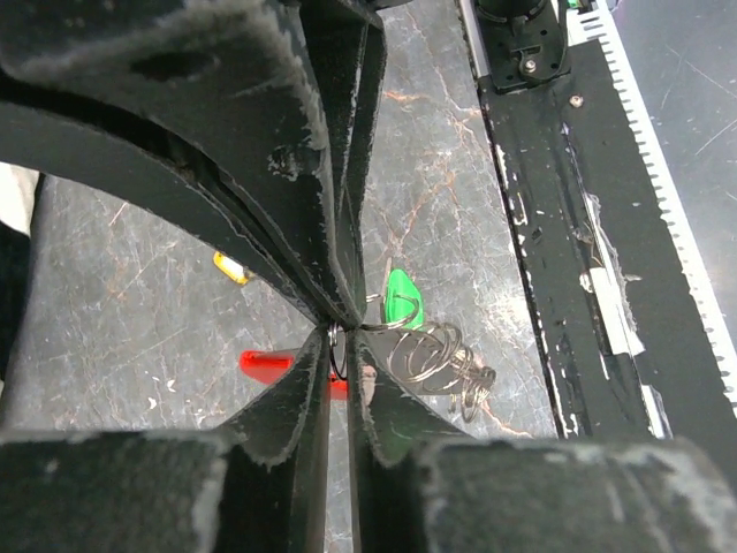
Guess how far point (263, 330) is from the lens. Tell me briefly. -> Point (263, 330) has a depth from the camera of 45.7 cm.
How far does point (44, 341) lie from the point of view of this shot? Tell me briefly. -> From where the picture was taken, point (44, 341) is about 50.8 cm away.
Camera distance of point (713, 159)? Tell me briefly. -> Point (713, 159) has a depth from the camera of 41.3 cm.
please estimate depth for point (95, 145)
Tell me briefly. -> The z-distance from the camera to point (95, 145) is 6.3 cm.
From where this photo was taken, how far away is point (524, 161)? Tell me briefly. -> Relative to the camera, point (524, 161) sits at a depth of 45.1 cm.
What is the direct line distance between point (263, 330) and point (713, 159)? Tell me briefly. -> The distance separating point (263, 330) and point (713, 159) is roughly 40.5 cm.
